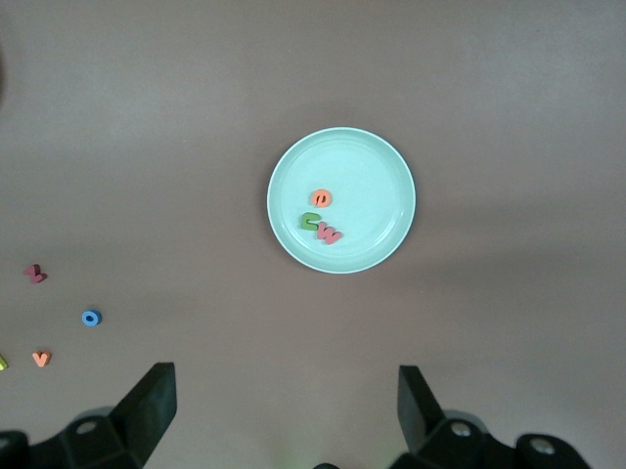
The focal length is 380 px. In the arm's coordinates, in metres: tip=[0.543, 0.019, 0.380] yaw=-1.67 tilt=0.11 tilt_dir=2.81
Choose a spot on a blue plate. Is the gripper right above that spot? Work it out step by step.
Blue plate: pixel (348, 161)
Going straight down, the gripper lands at: (311, 219)
Offset right in the image ~ 0.051 m
Offset up in the image ~ 0.079 m
Image right, in the arm's axes = (cos(yaw), sin(yaw)) = (cos(-1.67), sin(-1.67)) = (-0.099, -0.995)
Image up, in the arm's axes = (-sin(yaw), cos(yaw)) = (0.995, -0.099)
Move = offset right * image right + offset up * image up = 0.051 * (-0.099, -0.995) + 0.079 * (0.995, -0.099) = (0.074, -0.059) m
New position = tip + move = (0.543, 0.019) + (0.074, -0.059) = (0.617, -0.040) m
Distance to move = sqrt(0.074**2 + (-0.059)**2) = 0.095 m
Lined up (within 0.02 m)? 0.095 >= 0.02, so no
